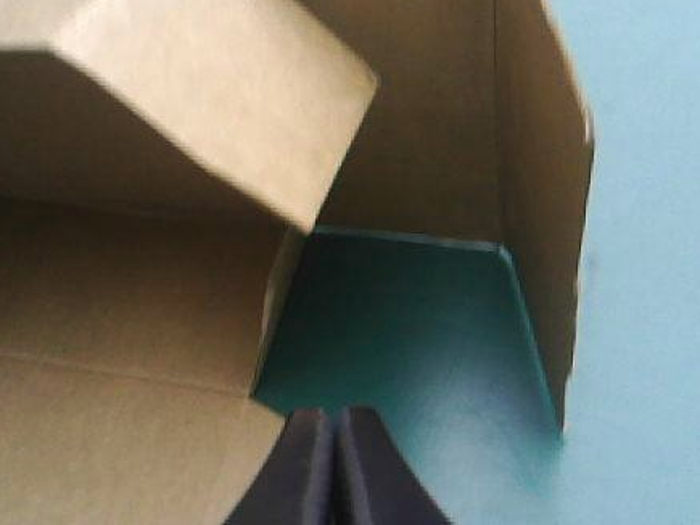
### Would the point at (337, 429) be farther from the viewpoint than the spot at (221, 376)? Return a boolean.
False

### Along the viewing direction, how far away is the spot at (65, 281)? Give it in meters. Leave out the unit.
0.419

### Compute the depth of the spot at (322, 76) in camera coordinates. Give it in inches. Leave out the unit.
11.4

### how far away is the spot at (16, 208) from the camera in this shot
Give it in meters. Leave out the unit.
0.448

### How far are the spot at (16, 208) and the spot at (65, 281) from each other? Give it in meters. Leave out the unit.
0.063

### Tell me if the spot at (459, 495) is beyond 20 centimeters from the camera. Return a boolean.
True

